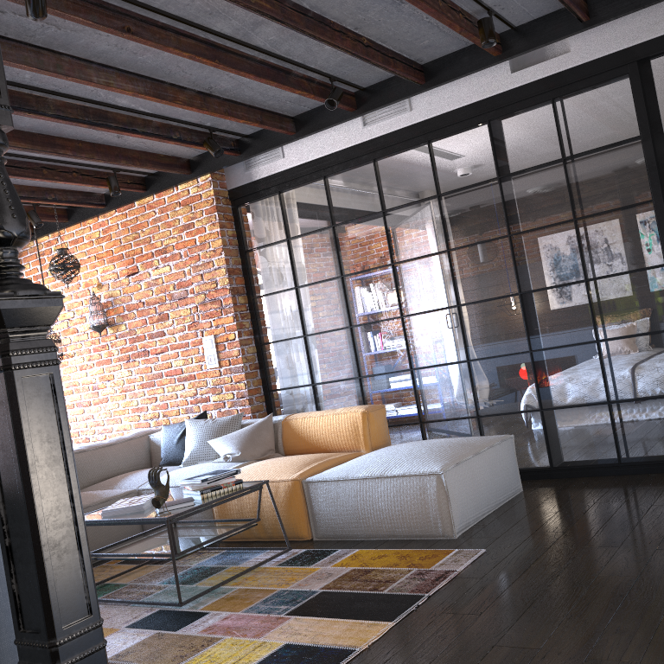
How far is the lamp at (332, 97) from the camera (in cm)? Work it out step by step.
Opposite edges: (334, 81), (328, 110)
Real size: about 18.3 cm
Size in the image = sqrt((334 - 328)^2 + (110 - 81)^2) = 30 px
Focal length: about 770 px
Distance from the camera = focal length * real size / size in the image = 770 * 18.3 / 30 = 469.7 cm
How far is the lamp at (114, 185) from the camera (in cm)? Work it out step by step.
Opposite edges: (111, 172), (118, 196)
Real size: about 19.4 cm
Size in the image = sqrt((118 - 111)^2 + (196 - 172)^2) = 25 px
Distance from the camera = focal length * real size / size in the image = 770 * 19.4 / 25 = 597.5 cm
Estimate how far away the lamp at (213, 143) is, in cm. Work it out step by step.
Opposite edges: (209, 133), (222, 155)
Real size: about 18.0 cm
Size in the image = sqrt((222 - 209)^2 + (155 - 133)^2) = 26 px
Distance from the camera = focal length * real size / size in the image = 770 * 18.0 / 26 = 533.1 cm
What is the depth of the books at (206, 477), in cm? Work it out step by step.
Opposite edges: (183, 484), (240, 469)
Real size: about 30.6 cm
Size in the image = sqrt((240 - 183)^2 + (484 - 469)^2) = 59 px
Distance from the camera = focal length * real size / size in the image = 770 * 30.6 / 59 = 399.4 cm
